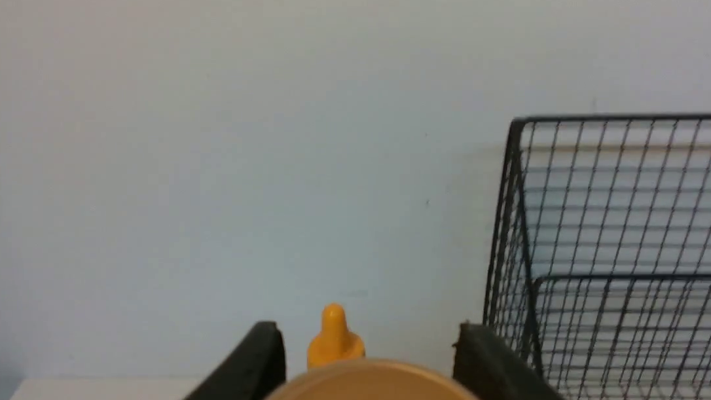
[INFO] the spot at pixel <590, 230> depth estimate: 42 centimetres
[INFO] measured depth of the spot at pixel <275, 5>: 35 centimetres
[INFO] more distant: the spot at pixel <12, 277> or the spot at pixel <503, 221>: the spot at pixel <12, 277>
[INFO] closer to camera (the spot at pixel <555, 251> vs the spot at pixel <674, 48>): the spot at pixel <674, 48>
